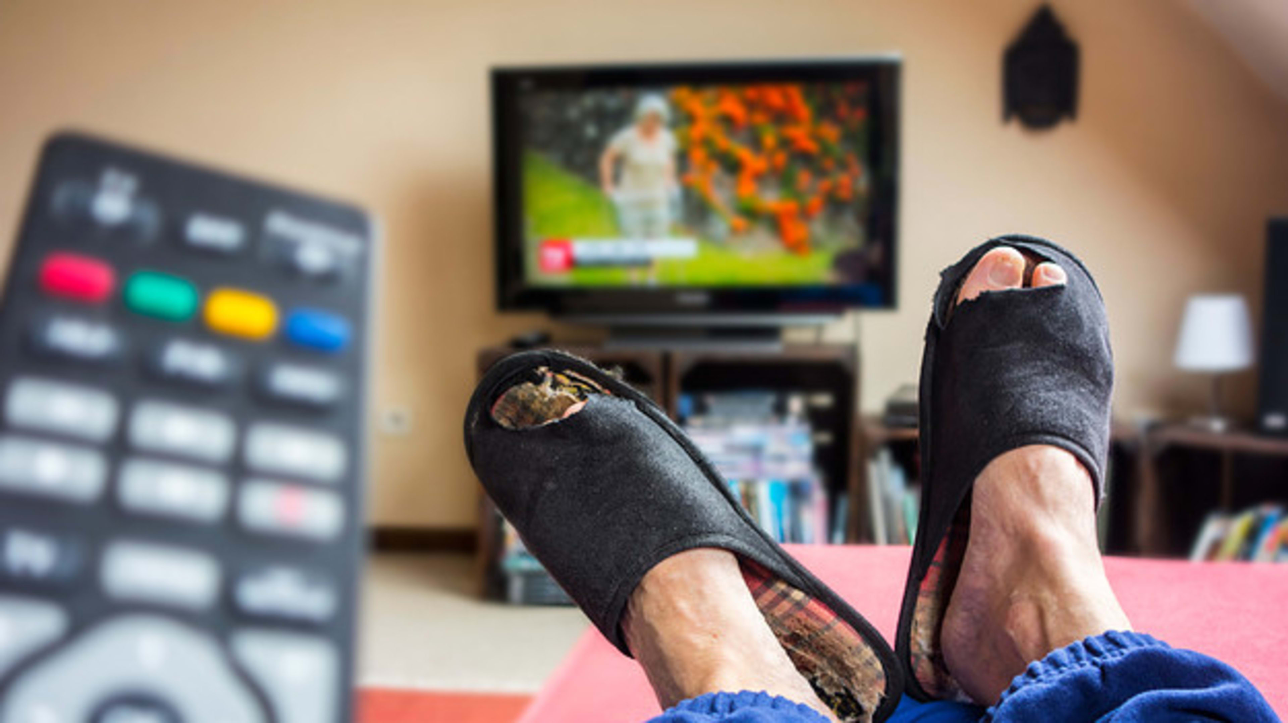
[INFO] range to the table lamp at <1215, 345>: 13.2 ft
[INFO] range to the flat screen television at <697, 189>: 14.0 ft
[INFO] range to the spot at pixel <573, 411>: 7.8 ft
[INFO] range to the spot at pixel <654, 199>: 14.0 ft
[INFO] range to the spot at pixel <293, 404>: 5.6 ft
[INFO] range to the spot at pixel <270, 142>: 15.1 ft
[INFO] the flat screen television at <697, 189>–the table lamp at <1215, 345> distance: 4.3 ft
